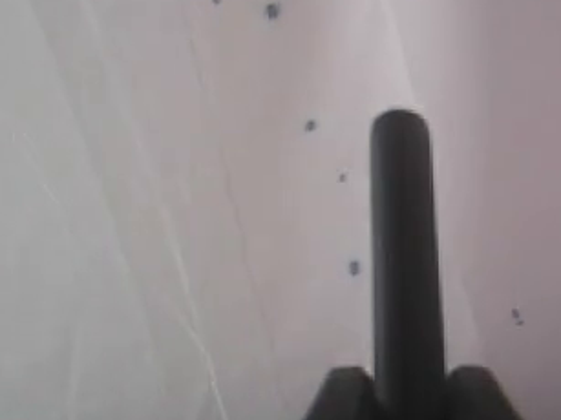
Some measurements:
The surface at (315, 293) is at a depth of 0.66 m.
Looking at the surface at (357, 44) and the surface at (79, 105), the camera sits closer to the surface at (357, 44).
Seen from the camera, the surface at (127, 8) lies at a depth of 0.66 m.
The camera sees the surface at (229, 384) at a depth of 0.71 m.
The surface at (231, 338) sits 0.70 m from the camera.
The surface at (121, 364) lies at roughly 0.74 m from the camera.
